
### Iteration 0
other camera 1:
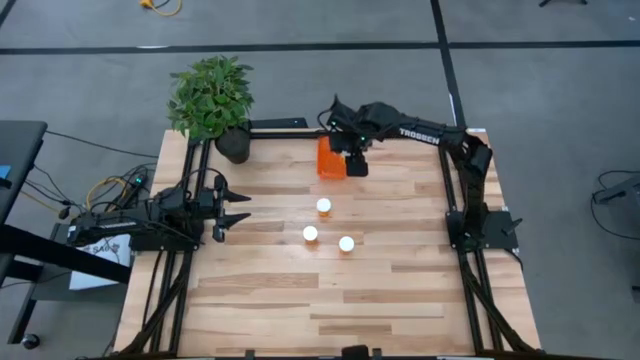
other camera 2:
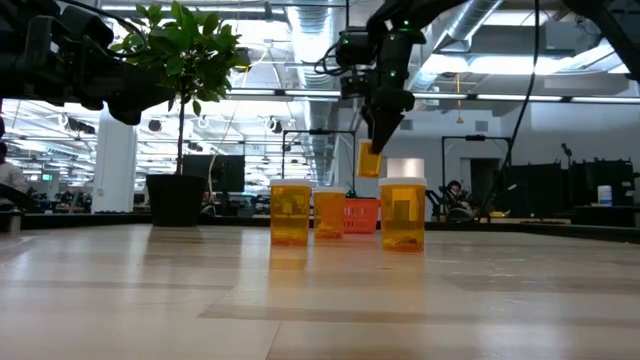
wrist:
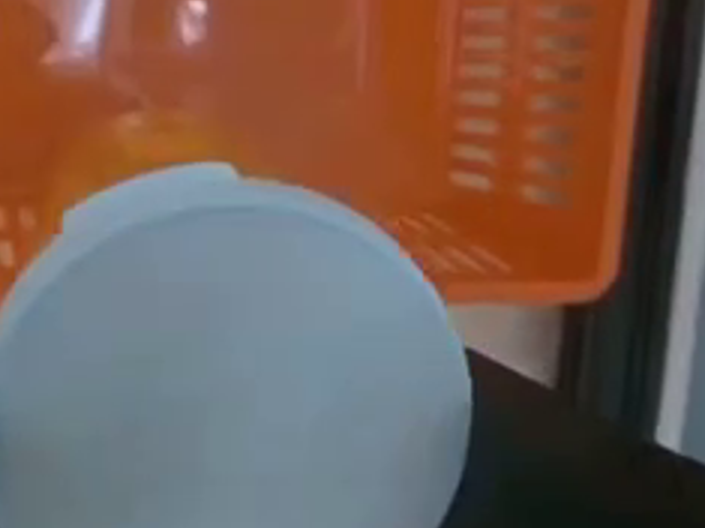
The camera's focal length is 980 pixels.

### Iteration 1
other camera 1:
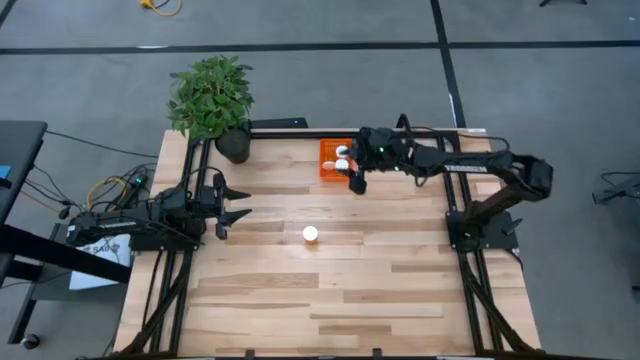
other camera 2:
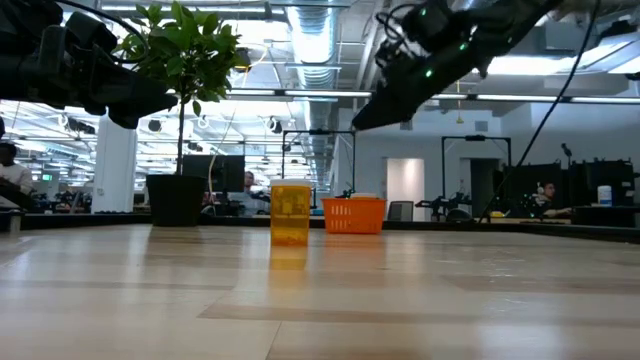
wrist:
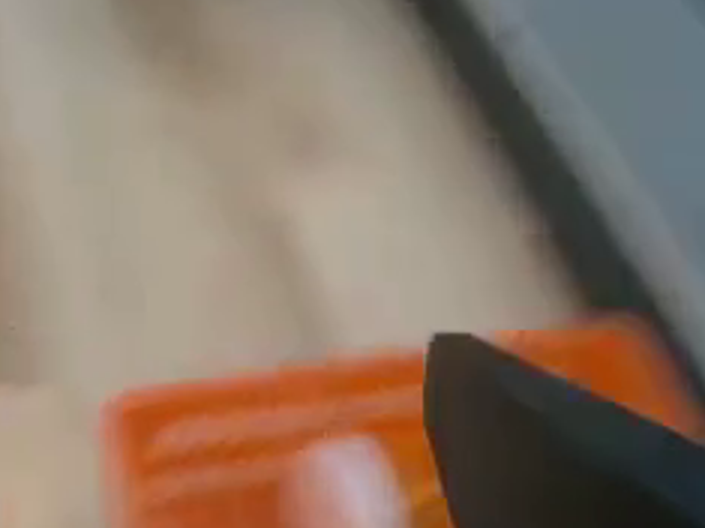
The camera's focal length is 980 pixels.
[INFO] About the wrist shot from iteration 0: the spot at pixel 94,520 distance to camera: 3.8 inches
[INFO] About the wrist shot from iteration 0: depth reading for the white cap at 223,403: 3.9 inches
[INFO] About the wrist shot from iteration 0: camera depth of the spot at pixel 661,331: 12.1 inches
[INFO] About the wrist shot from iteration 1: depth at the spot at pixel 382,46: 16.7 inches
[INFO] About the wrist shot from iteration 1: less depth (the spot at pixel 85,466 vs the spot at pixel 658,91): the spot at pixel 85,466
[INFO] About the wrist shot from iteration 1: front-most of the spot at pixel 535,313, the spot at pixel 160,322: the spot at pixel 160,322
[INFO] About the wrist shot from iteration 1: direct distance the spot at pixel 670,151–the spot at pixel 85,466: 63.8 inches
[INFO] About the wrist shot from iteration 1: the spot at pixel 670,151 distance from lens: 69.6 inches
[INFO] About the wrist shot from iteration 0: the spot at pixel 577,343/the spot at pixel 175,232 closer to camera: the spot at pixel 175,232
